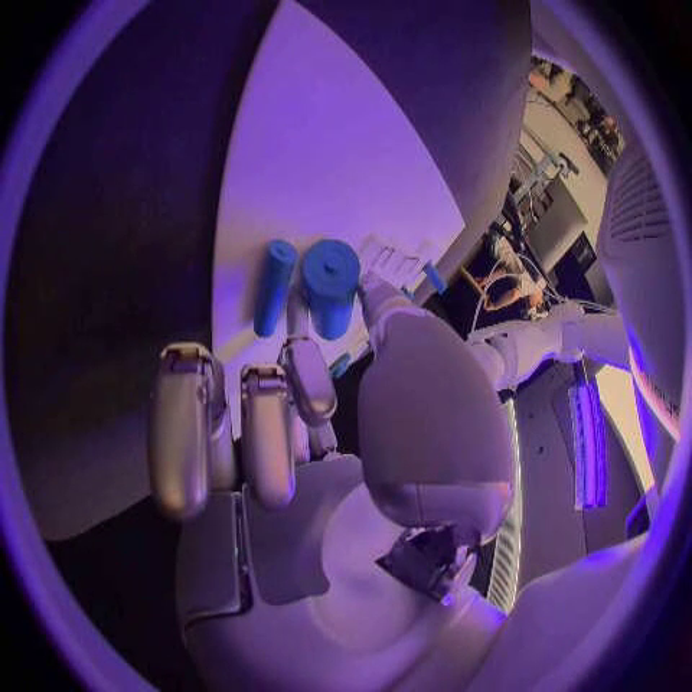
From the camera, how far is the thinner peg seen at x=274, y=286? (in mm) around 92 mm
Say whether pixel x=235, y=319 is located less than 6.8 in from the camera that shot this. yep
